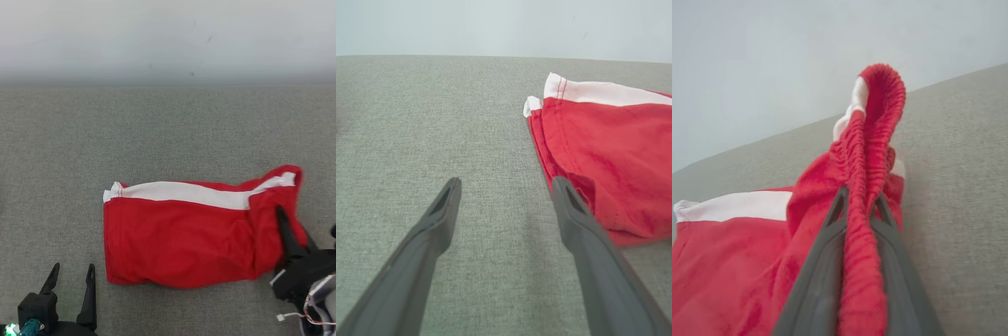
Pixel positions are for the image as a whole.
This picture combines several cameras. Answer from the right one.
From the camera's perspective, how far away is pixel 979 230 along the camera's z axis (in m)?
0.13

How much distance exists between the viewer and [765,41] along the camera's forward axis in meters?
0.53

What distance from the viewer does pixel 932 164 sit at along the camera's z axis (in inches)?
7.50

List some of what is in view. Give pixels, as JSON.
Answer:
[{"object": "red waistband", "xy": [871, 107]}]

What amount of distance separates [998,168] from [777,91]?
55.1 cm

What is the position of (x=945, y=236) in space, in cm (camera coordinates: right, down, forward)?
(6.8, 4.4, 13.8)

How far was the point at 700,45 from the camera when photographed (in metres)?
0.58

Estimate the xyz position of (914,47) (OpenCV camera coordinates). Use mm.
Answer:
(150, -242, 459)

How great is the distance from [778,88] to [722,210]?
1.373 feet

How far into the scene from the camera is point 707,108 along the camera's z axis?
0.69 metres

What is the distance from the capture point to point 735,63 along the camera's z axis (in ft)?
1.91

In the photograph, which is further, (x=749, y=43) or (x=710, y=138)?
(x=710, y=138)

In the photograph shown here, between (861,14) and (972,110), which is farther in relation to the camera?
(861,14)

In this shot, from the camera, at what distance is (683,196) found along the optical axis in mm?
386

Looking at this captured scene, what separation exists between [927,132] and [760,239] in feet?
0.61

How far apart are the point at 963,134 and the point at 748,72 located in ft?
1.78

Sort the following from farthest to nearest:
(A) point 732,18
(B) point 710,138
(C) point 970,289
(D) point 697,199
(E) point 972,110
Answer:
1. (B) point 710,138
2. (A) point 732,18
3. (D) point 697,199
4. (E) point 972,110
5. (C) point 970,289

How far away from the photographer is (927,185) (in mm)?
175
